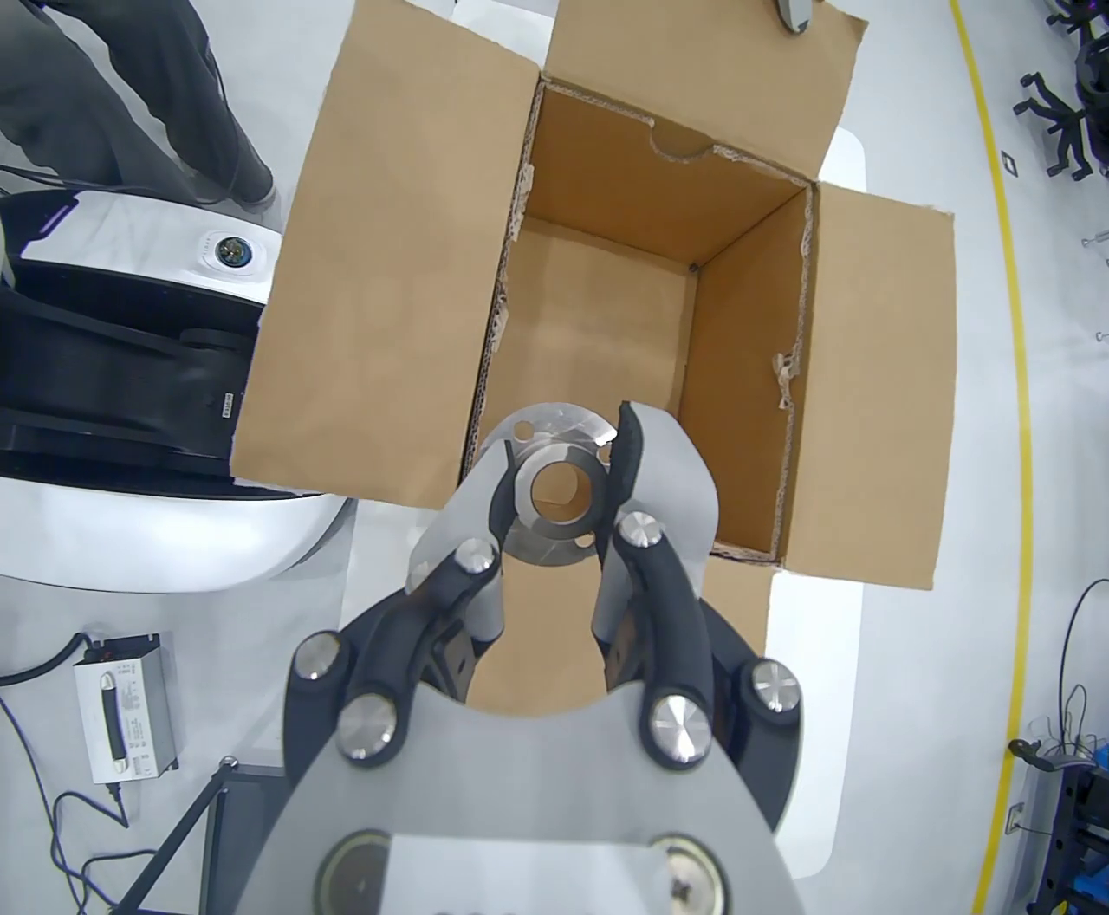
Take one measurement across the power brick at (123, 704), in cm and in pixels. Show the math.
True size ≈ 27.0 cm
Edge pixels: (114, 640), (134, 780)
Size in pixels = sqrt((134 - 114)^2 + (780 - 640)^2) = 141 px
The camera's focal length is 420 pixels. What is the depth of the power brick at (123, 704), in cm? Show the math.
Distance from the camera = focal length * true size / size in pixels = 420 * 27.0 / 141 = 80.4 cm
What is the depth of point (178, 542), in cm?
56.9
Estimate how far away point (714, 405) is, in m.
0.400
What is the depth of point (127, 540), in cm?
55.1
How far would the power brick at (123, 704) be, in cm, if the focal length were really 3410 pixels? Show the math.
Distance from the camera = focal length * true size / size in pixels = 3410 * 27.0 / 141 = 653.0 cm
